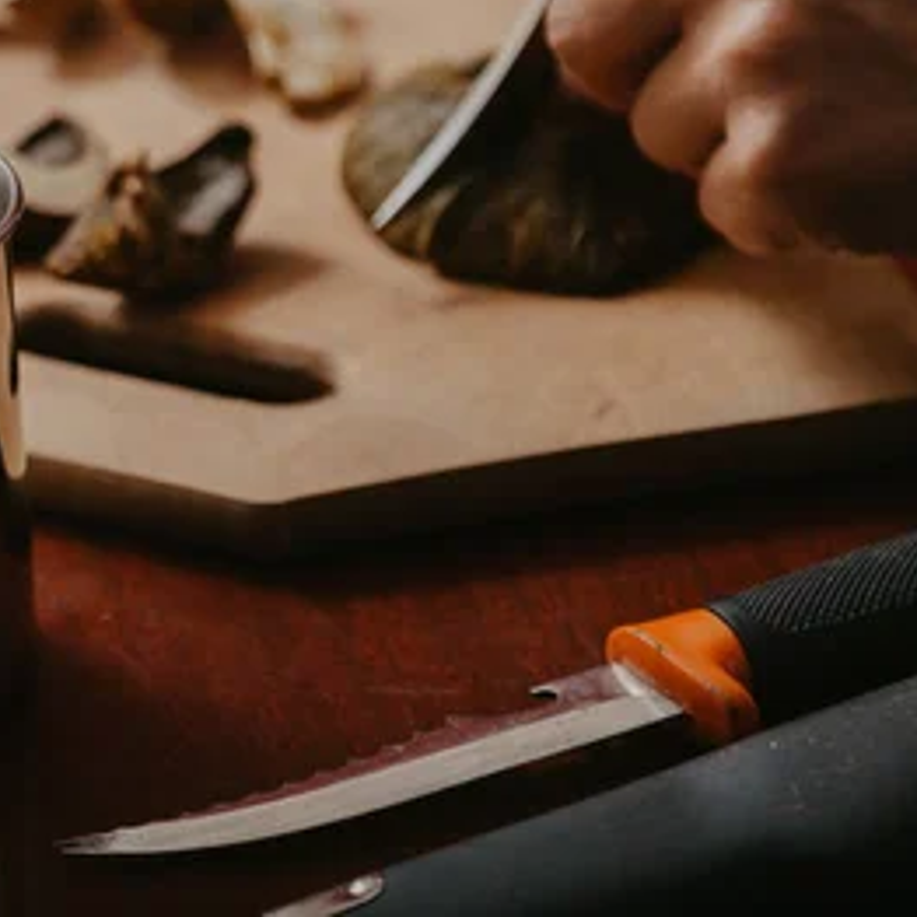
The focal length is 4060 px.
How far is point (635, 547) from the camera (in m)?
0.749
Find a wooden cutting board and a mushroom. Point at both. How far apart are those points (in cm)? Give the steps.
Wooden cutting board: at (309, 264), depth ≈ 83.6 cm
Mushroom: at (523, 194), depth ≈ 82.1 cm
Difference across the image ≈ 4.4 cm
Depth difference = 83.6 - 82.1 = 1.5 cm
Total distance = √(difference across the image² + depth difference²) = √(4.4² + 1.5²) = 4.6 cm
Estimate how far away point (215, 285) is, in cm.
83.0
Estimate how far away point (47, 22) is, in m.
0.949
